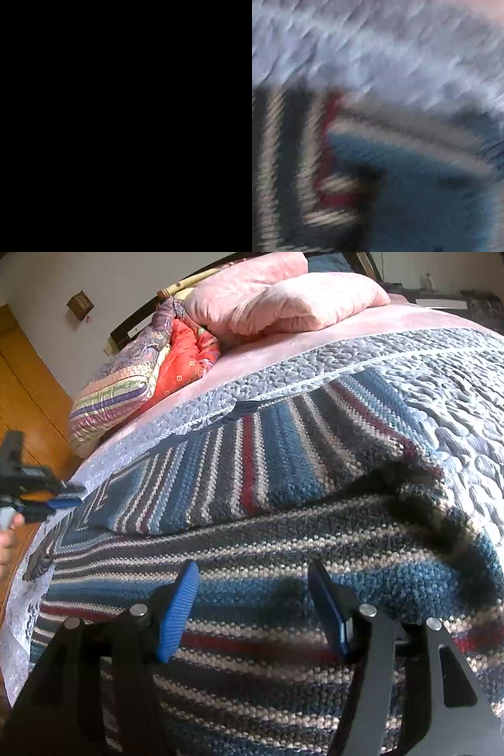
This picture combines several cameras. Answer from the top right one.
(1) What distance separates the surface at [275, 87] from the surface at [310, 31]? (Unit: centimeters) Format: JSON
Solution: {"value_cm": 7.6}
(2) In this picture, how far from the camera is the surface at [310, 31]? (Unit: centimeters) Format: JSON
Solution: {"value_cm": 23.9}
(3) Can you see whether the surface at [304, 9] or the surface at [483, 246] is farther from the camera? Format: JSON
Solution: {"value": "surface at [304, 9]"}
(4) The surface at [491, 22] nearer to the lens than the surface at [275, 87]? Format: JSON
Solution: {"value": false}
(5) please estimate depth for the surface at [400, 191]
(Unit: centimeters) Format: JSON
Solution: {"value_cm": 17.7}
(6) the depth at the surface at [302, 111]? (Unit: centimeters) Format: JSON
Solution: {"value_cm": 18.6}
